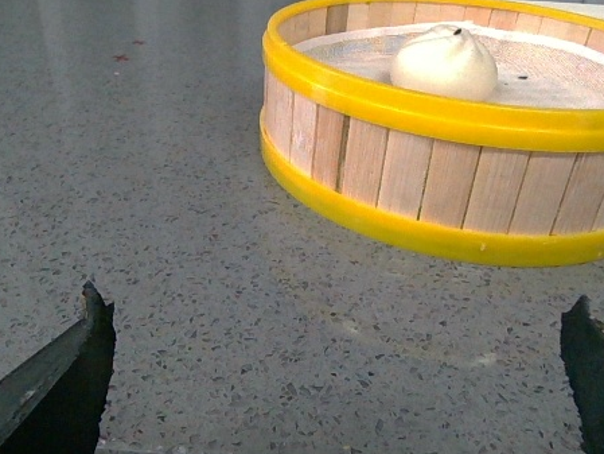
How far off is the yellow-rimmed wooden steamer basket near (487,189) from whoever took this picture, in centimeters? 20.7 cm
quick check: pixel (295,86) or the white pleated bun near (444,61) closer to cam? Pixel (295,86)
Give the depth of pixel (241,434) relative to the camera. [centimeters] 15.3 cm
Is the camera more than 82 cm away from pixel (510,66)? No
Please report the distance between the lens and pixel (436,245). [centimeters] 22.4 cm
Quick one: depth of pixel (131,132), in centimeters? 31.4 cm
